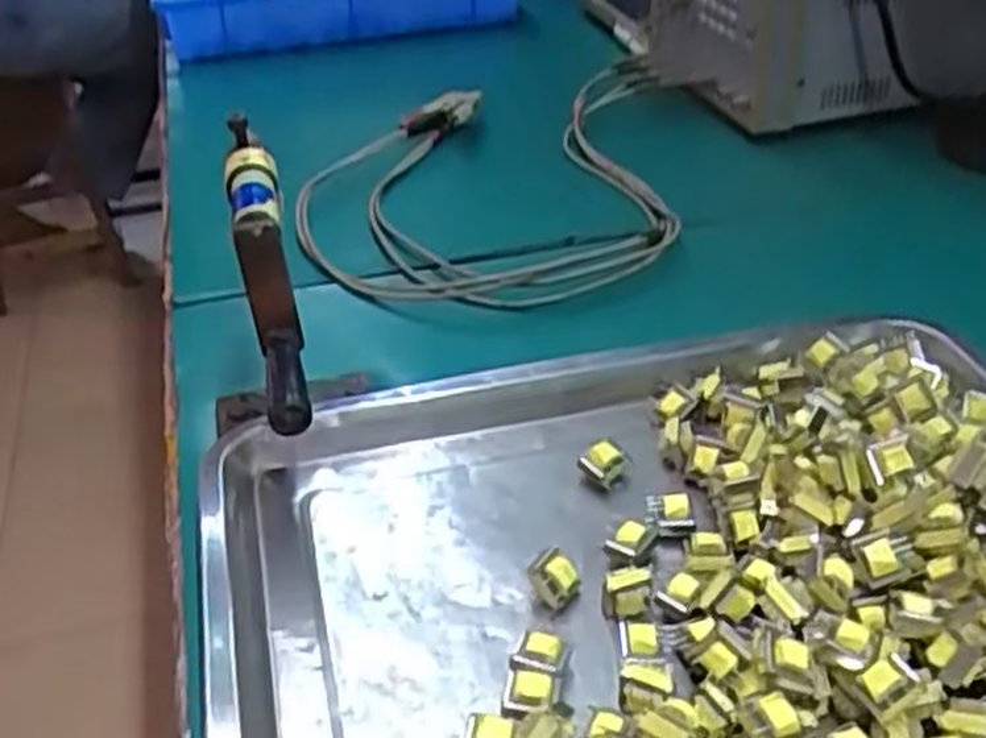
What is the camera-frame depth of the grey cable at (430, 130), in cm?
74.3
